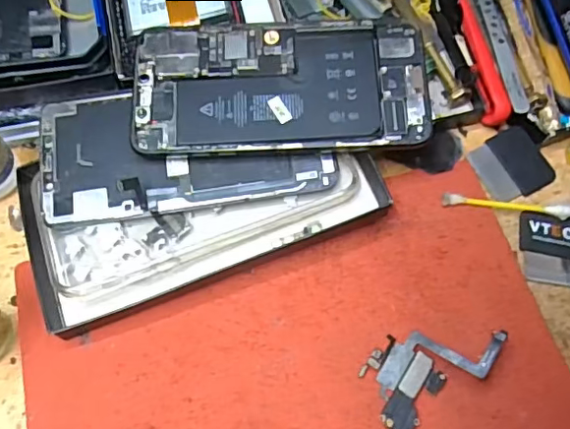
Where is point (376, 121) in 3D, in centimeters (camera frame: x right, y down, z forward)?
(4.8, -4.8, 28.3)

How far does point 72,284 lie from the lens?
26.6 cm

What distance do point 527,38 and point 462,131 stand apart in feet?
0.229

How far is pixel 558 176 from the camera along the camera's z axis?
0.320 meters

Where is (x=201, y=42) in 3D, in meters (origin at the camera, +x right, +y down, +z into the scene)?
(-0.045, -0.093, 0.298)

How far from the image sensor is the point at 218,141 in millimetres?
282

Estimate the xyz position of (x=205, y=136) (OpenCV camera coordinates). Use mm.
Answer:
(-41, -40, 283)

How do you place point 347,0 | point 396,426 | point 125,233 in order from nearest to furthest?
point 396,426, point 125,233, point 347,0

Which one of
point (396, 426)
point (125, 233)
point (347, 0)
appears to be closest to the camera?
point (396, 426)

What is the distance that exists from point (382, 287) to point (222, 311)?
3.26 inches

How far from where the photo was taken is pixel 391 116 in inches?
11.16

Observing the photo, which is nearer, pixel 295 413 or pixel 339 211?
pixel 295 413

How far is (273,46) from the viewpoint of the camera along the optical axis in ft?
0.973

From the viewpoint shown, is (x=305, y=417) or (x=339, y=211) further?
(x=339, y=211)

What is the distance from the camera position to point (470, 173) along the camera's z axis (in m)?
0.312

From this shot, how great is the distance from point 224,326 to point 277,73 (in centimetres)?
13.5

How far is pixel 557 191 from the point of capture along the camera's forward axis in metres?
0.316

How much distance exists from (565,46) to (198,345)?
0.875 ft

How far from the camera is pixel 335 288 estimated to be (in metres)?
0.282

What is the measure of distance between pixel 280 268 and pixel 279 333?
1.33 inches

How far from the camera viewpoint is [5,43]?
296 mm

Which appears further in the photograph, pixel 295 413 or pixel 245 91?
pixel 245 91

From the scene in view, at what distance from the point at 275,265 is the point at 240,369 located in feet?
0.182
